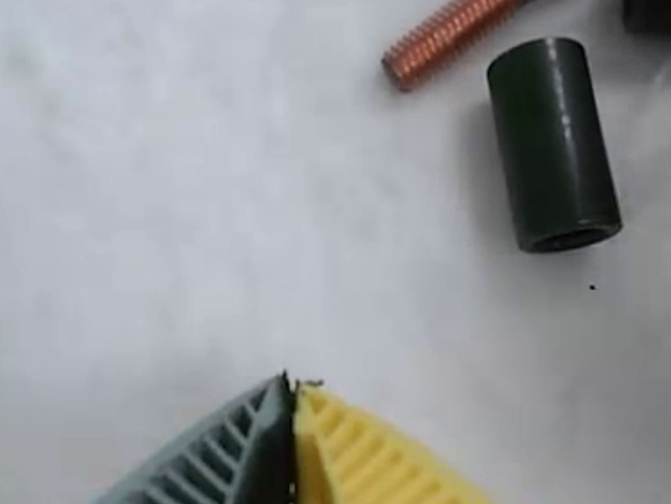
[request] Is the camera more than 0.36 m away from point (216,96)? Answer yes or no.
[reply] no
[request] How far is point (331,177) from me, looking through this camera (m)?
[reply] 0.162
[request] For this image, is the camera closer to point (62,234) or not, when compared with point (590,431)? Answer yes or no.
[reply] no
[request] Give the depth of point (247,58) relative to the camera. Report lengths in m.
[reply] 0.173
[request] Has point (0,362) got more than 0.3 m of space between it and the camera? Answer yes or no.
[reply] no
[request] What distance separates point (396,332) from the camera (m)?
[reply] 0.152
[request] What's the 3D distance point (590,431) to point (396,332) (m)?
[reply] 0.038
